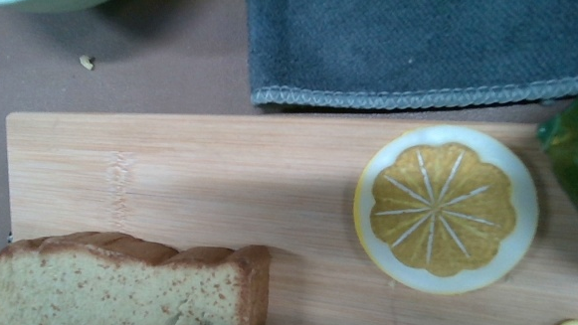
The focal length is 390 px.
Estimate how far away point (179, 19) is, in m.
0.171
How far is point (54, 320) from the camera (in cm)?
17.6
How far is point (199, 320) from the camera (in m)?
0.152
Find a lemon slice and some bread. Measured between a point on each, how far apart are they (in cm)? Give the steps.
Lemon slice: at (446, 206), depth ≈ 13.1 cm
Bread: at (88, 308), depth ≈ 16.9 cm
Difference in the image plane ≈ 14.7 cm
Depth difference = 16.9 − 13.1 = 3.8 cm
Total distance = √(difference in the image plane² + depth difference²) = √(14.7² + 3.8²) = 15.2 cm
